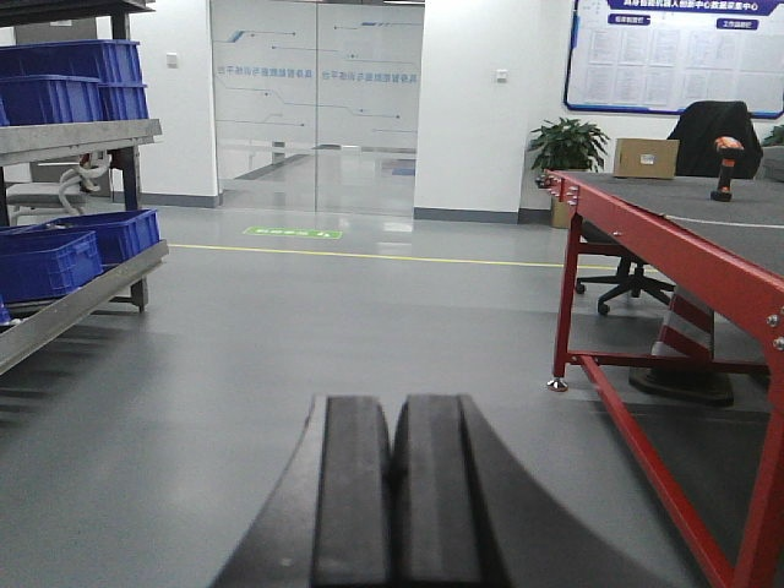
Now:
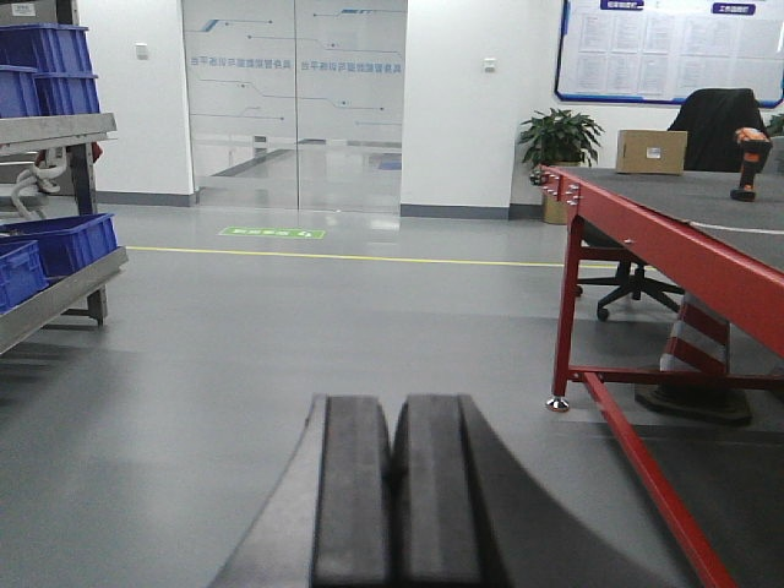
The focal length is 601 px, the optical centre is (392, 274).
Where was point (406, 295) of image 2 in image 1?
[419, 290]
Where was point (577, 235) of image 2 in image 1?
[576, 232]
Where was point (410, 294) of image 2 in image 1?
[424, 289]
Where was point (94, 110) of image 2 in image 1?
[144, 116]
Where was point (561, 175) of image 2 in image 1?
[563, 178]
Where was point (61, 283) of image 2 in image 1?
[114, 270]
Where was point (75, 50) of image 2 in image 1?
[129, 62]
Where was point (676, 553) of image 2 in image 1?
[656, 505]
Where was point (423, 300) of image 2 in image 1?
[435, 295]
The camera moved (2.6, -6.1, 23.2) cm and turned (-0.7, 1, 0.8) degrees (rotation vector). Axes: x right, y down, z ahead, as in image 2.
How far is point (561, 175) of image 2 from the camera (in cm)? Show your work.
Same point in image 1: (563, 178)
Lens distortion: small
Corrected for the turn = (563, 178) rotated by (0.7, -1, -0.8) degrees = (551, 169)
Shift in x = 551 − 561 = -10 px
Pixels from centre = 551 − 392 = 159 px
Depth = (focal length × move right − pixels from centre × move ahead) ÷ shift = (601 × 2.6 − 159 × 23.2) ÷ (-10) = (1562.6 − 3688.8) ÷ (-10) = -2126.2 ÷ (-10) = 212.6 cm
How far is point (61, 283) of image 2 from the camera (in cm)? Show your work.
Same point in image 1: (114, 270)
Lens distortion: small
Corrected for the turn = (114, 270) rotated by (0.7, -1, -0.8) degrees = (101, 267)
Shift in x = 101 − 61 = 40 px
Pixels from centre = 101 − 392 = -291 px
Depth = (focal length × move right − pixels from centre × move ahead) ÷ shift = (601 × 2.6 − (-291) × 23.2) ÷ 40 = (1562.6 − (-6751.2)) ÷ 40 = 8313.8 ÷ 40 = 207.8 cm
